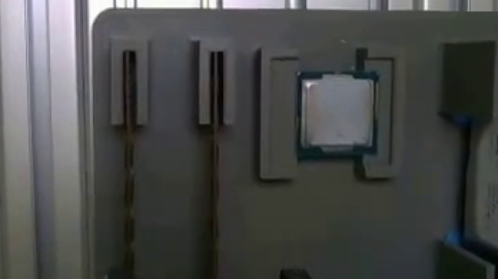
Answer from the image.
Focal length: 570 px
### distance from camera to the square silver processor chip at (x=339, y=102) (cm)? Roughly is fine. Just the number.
24

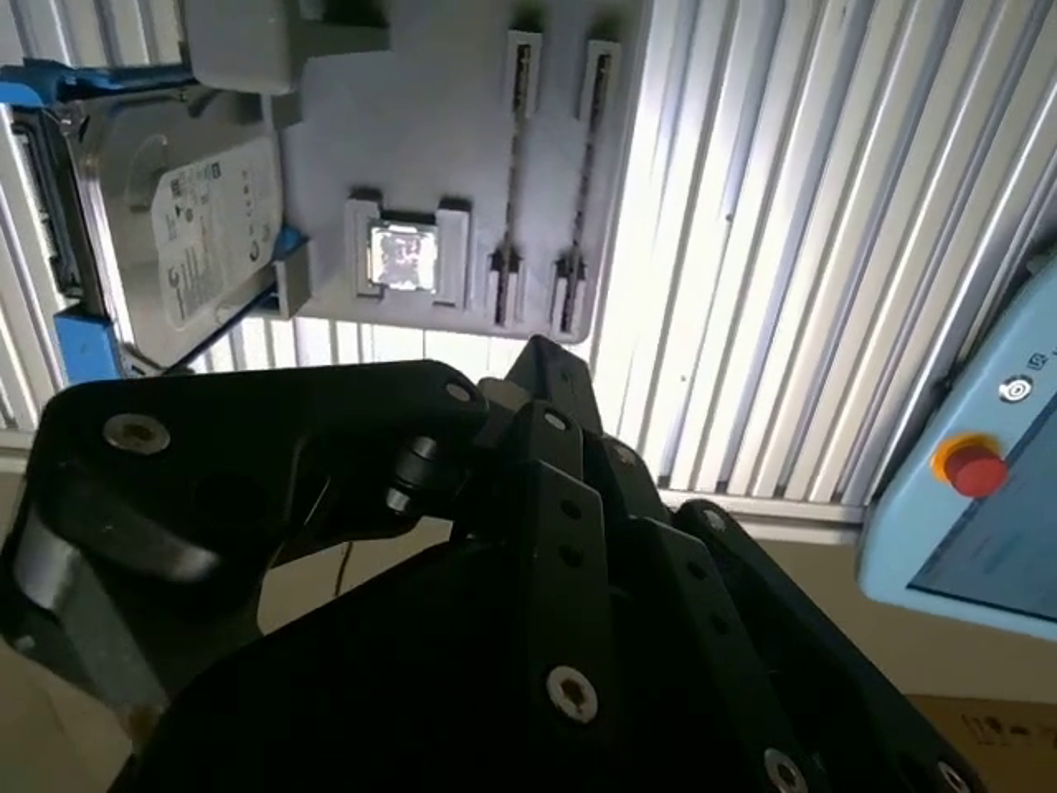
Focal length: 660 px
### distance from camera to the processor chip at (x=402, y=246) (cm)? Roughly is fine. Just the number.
34

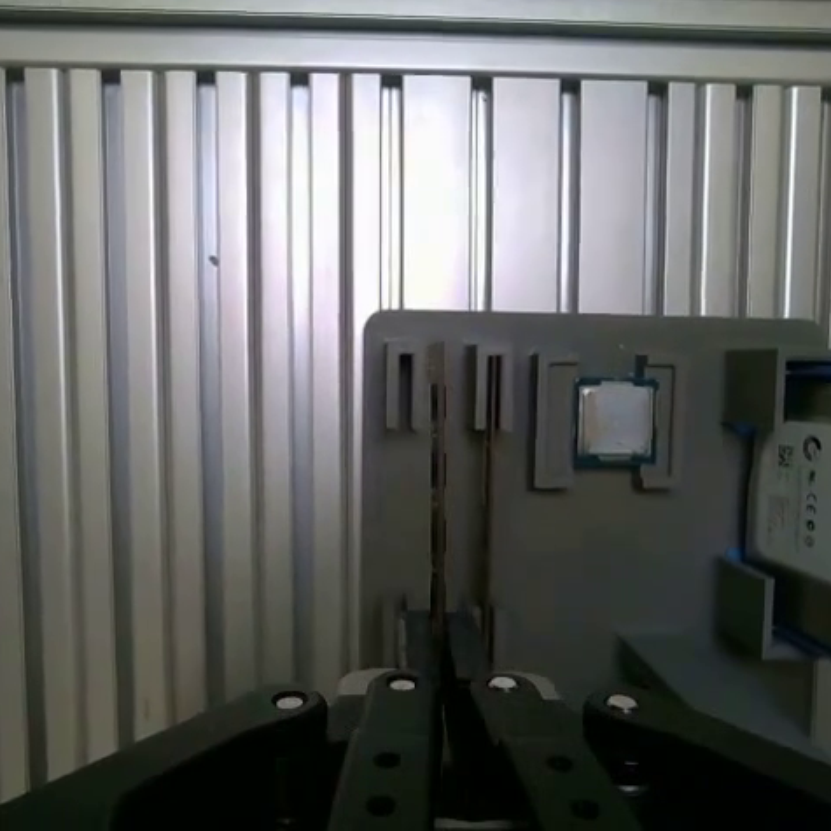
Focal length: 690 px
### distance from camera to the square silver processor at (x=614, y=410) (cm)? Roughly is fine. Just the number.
29

